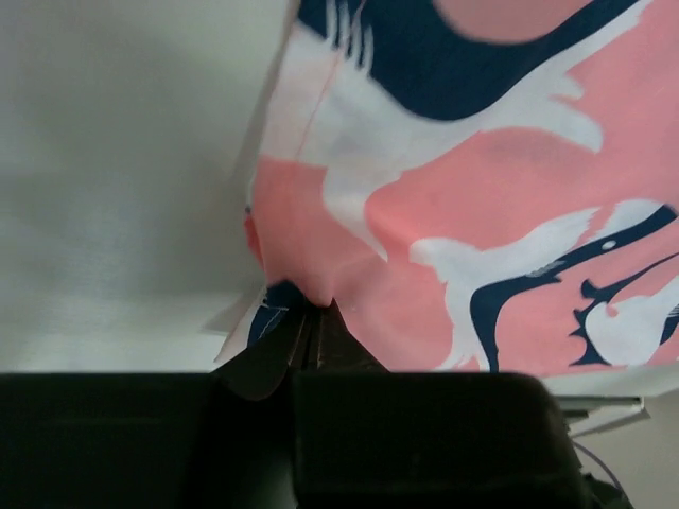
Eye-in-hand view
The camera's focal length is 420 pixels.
Estimate the distance from the camera to the point at (645, 295). -> about 215 mm
How far away from the viewer does the cloth seen at (455, 191) sit? -> about 126 mm
Compute the depth of the point at (615, 212) in camera coordinates. -> about 152 mm
Do you think the point at (116, 181) or the point at (525, 296) is closer to the camera? -> the point at (116, 181)
Say whether the point at (636, 268) is located less than 80 mm from the camera that shot this. Answer yes or no. -> no
Find the distance between the point at (239, 347) and the camera. -> about 171 mm
